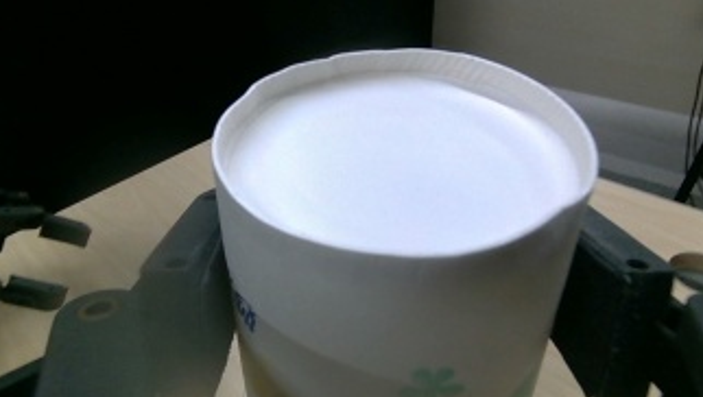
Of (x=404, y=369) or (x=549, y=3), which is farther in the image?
(x=549, y=3)

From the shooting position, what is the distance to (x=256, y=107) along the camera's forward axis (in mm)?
83

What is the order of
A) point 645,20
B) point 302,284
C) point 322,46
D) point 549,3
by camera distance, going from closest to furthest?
point 302,284 < point 322,46 < point 645,20 < point 549,3

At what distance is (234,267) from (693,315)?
0.064 metres

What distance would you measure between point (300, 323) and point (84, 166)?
866mm

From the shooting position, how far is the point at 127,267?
1.496 feet

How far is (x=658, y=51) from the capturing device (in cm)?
140.0

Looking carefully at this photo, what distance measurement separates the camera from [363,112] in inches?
3.31

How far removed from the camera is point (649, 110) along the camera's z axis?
1502 mm

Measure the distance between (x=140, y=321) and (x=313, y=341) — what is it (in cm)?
2.3

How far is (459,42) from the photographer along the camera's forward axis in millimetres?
1804

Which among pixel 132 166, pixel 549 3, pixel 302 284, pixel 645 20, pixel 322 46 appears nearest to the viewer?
pixel 302 284

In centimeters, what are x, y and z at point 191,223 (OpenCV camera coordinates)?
(-2.8, 0.4, 8.3)

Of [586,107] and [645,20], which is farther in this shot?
[586,107]

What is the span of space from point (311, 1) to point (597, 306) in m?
1.117

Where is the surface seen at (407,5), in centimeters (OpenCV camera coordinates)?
(16.1, -56.3, 137.1)

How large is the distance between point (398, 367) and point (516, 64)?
1814 millimetres

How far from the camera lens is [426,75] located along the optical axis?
0.092 meters

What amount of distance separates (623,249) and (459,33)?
1860 millimetres

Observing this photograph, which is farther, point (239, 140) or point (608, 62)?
point (608, 62)

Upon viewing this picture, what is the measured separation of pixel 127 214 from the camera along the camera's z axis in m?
0.530

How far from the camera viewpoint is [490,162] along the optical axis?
0.073m

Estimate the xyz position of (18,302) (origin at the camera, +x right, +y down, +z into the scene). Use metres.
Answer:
(-0.247, 0.077, 0.345)
